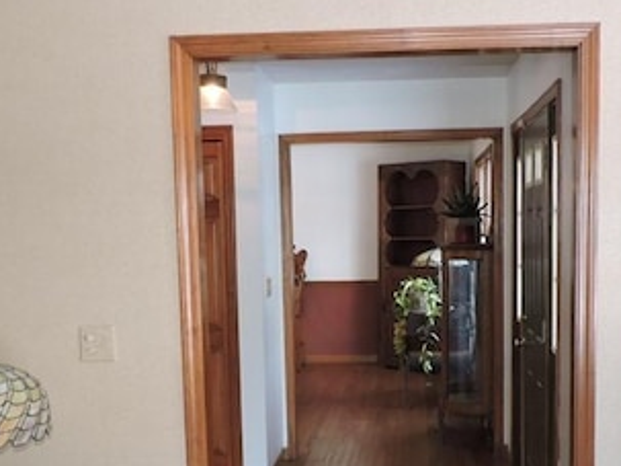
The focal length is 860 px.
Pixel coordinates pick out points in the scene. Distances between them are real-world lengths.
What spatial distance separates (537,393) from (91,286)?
7.24 ft

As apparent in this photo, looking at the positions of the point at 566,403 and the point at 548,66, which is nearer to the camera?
the point at 566,403

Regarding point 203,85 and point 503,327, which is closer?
point 203,85

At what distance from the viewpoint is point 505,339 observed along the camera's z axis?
18.0 feet

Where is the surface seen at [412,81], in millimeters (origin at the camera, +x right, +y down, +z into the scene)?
(667, -969, 5626)

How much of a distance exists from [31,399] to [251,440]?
282 cm

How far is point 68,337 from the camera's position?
275 centimetres

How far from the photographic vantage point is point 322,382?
8250 millimetres

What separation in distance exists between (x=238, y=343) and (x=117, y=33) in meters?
2.54

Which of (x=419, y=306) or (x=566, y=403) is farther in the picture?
(x=419, y=306)

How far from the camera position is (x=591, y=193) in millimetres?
2546

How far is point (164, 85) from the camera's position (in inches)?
106

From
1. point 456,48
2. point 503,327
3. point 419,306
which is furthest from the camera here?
point 419,306

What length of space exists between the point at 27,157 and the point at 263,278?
2.37 metres

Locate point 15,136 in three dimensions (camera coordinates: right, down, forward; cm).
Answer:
(-91, -29, 277)

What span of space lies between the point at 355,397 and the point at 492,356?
83.4 inches

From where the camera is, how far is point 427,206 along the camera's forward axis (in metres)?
8.98

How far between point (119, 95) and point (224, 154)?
7.27 ft

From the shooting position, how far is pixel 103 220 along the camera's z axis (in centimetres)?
273

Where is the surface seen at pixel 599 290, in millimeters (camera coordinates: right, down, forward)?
(877, 173, 2545)

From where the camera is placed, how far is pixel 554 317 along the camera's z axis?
139 inches

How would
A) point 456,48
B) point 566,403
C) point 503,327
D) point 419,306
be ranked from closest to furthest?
point 456,48, point 566,403, point 503,327, point 419,306

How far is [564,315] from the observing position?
331 cm
